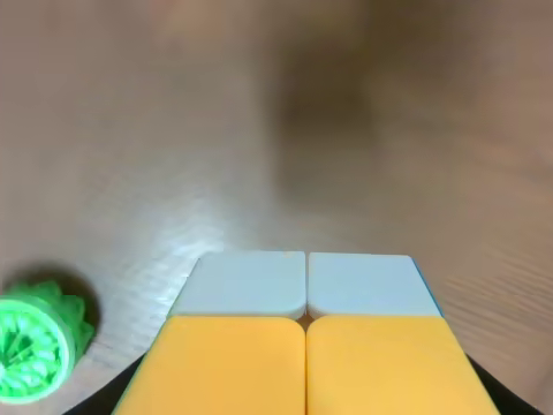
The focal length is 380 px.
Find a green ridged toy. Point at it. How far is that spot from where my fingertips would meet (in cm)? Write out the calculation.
Where the fingertips would meet: pixel (296, 340), depth ≈ 9.5 cm
Green ridged toy: pixel (9, 347), depth ≈ 17.3 cm
Forward = object depth − fingertip depth = 17.3 − 9.5 = 7.8 cm
Right of the fingertips ≈ -13.5 cm
Down from the fingertips ≈ 3.2 cm
Distance = √(forward² + right² + down²) = √(7.8² + (-13.5)² + 3.2²) = 15.9 cm
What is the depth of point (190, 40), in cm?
18.1
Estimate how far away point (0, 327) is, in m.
0.173
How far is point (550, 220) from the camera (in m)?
0.212
